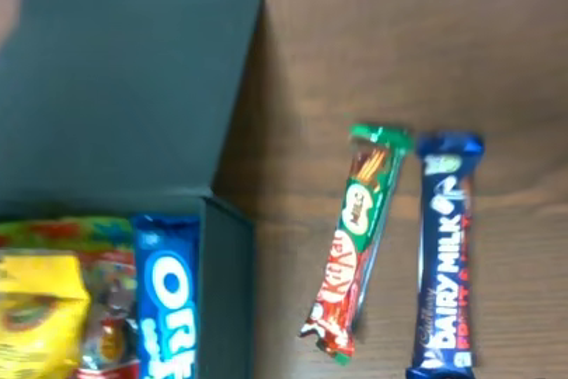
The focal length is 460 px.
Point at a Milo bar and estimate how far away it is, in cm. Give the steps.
Pixel: (380, 145)
Edge pixels: (321, 350), (384, 127)
Size in the image = sqrt((384 - 321)^2 + (350 - 127)^2) = 232 px
True size: about 13.8 cm
Depth = focal length * true size / size in the image = 460 * 13.8 / 232 = 27.4 cm
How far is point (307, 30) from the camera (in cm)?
30.6
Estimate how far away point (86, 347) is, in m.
0.276
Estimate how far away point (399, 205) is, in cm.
28.3
